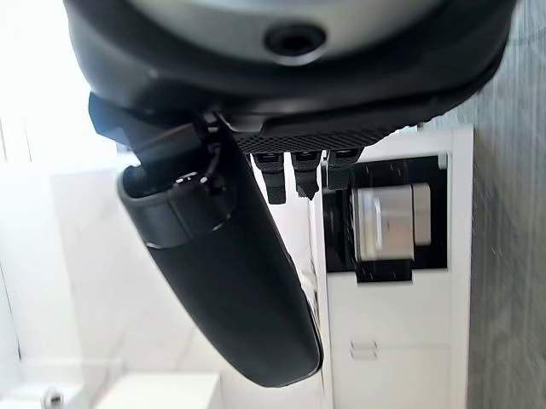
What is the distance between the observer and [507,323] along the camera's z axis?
1110 mm

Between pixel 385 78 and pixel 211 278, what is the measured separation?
0.200ft

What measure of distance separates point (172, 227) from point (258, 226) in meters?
0.022

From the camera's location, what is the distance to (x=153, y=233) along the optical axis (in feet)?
0.204

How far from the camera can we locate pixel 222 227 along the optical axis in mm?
63

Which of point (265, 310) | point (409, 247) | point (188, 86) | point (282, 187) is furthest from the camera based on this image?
point (409, 247)

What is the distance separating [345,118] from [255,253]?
4.1 cm

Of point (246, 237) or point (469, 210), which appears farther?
point (469, 210)

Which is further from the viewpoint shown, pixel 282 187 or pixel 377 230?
pixel 377 230

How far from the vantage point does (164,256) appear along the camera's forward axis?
66mm

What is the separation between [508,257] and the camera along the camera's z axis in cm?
108.2

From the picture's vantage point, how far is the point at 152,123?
5.6 centimetres

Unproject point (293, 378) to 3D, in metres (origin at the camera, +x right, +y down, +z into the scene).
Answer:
(0.008, 0.058, 0.091)

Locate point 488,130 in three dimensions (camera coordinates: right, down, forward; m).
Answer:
(0.974, -0.379, 1.142)

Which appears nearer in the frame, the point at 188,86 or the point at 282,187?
the point at 188,86

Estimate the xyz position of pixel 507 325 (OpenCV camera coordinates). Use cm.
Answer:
(103.3, 48.4, 111.1)

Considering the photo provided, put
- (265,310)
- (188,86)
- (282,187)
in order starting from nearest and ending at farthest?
1. (188,86)
2. (265,310)
3. (282,187)

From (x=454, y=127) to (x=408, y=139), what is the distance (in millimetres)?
213

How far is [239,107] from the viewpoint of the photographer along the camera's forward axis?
55mm

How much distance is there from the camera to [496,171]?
1121 millimetres

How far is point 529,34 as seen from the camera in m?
0.894

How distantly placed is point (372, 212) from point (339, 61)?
111.0 centimetres

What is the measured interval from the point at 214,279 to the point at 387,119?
59 millimetres
